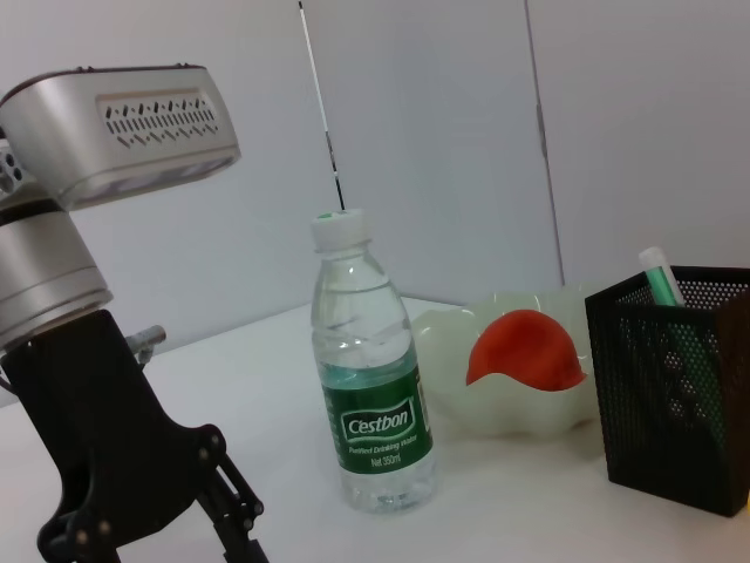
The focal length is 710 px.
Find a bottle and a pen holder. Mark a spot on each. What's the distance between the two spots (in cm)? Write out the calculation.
Bottle: pixel (363, 343), depth ≈ 39.6 cm
Pen holder: pixel (670, 364), depth ≈ 35.5 cm
Offset in the image plane ≈ 15.4 cm
Depth offset = 39.6 − 35.5 = 4.1 cm
Total distance = √(offset in the image plane² + depth offset²) = √(15.4² + 4.1²) = 15.9 cm
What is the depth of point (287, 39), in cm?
94.5
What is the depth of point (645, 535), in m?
0.355
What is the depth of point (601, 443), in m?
0.452
